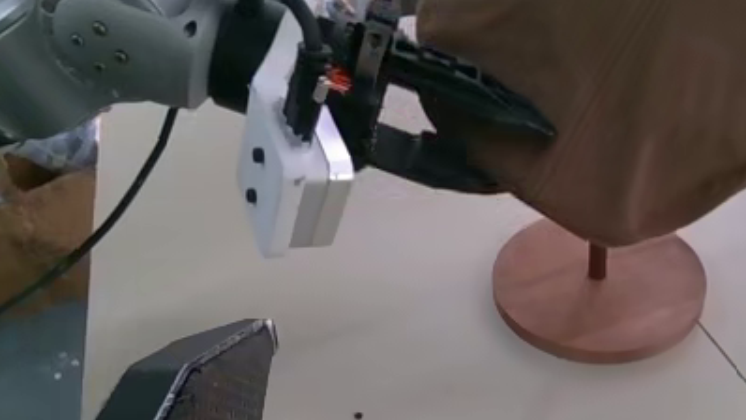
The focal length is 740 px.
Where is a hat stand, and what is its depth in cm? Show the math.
Position in the image: (583, 302)
Endpoints: (494, 283), (702, 307)
Size in pixels = sqrt((702 - 494)^2 + (307 - 283)^2) = 209 px
True size ≈ 13.5 cm
Depth = focal length * true size / size in pixels = 740 * 13.5 / 209 = 47.8 cm
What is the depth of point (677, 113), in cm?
32.7
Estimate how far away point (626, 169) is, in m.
0.337
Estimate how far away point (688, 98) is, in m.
0.324
